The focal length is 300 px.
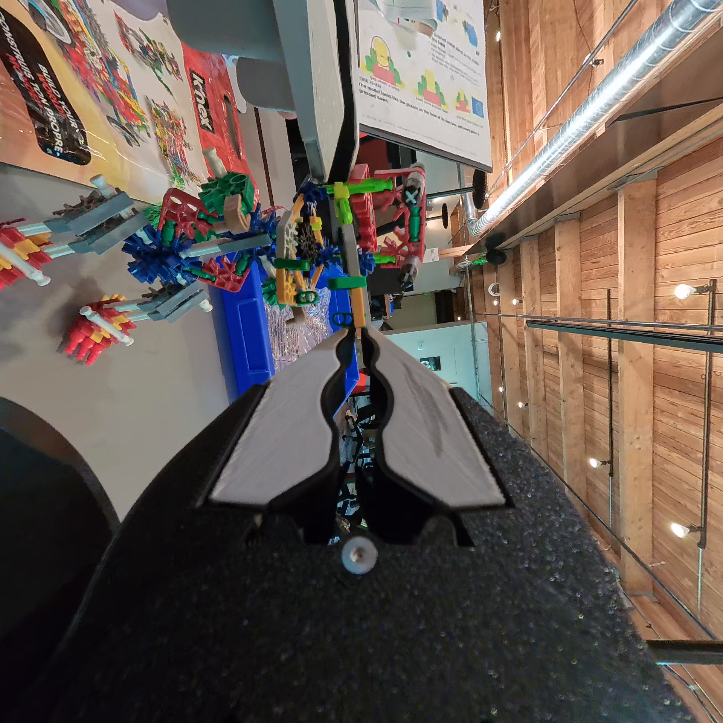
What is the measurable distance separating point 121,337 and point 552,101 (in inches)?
221.76

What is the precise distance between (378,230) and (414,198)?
50.98 inches

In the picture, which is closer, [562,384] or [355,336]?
[355,336]

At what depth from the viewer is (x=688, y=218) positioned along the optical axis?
2.602 m

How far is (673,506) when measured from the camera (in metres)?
3.115

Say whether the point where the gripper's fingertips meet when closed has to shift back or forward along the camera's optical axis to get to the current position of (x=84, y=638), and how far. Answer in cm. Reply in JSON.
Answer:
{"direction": "back", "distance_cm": 10.7}

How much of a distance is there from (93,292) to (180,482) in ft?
0.658

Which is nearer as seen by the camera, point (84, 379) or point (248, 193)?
point (248, 193)

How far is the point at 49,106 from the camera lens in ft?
0.557

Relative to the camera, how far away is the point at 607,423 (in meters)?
4.004

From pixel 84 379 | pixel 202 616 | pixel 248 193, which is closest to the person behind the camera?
pixel 202 616

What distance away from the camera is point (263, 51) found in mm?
107

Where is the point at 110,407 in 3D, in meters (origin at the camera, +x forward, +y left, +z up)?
(0.199, 0.165, -0.030)

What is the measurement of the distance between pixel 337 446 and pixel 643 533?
5.036 meters

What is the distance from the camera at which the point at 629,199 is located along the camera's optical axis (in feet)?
9.582

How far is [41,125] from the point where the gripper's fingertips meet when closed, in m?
0.207

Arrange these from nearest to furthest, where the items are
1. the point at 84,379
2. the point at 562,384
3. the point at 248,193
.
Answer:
the point at 248,193
the point at 84,379
the point at 562,384

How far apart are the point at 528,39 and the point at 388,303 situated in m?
4.918

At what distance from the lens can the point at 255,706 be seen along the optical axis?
0.037m

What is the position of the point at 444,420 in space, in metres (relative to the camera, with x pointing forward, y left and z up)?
(0.084, -0.023, -0.016)

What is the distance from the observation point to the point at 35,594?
88mm

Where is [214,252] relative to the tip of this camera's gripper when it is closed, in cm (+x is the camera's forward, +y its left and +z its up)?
(0.3, 7.5, 4.1)

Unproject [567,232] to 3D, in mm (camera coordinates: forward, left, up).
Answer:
(4135, -2805, 1758)

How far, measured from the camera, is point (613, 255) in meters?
3.538

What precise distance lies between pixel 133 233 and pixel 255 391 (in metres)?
0.120

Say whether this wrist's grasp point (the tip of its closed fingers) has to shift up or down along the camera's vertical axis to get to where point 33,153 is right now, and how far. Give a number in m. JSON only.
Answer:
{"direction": "up", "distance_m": 0.098}

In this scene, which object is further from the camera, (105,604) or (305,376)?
(305,376)
